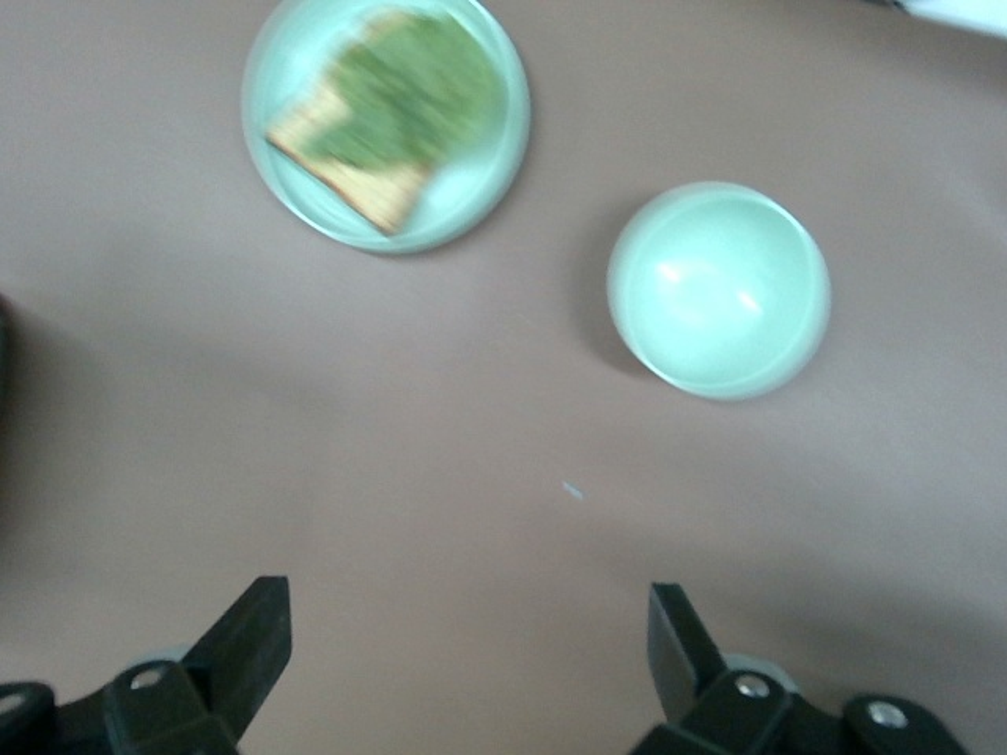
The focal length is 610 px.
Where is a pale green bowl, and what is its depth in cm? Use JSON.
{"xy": [721, 288], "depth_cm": 44.0}
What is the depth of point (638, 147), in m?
0.449
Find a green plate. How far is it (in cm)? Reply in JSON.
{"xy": [471, 181], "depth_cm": 45.1}
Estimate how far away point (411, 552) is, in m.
0.481
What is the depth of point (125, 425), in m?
0.491
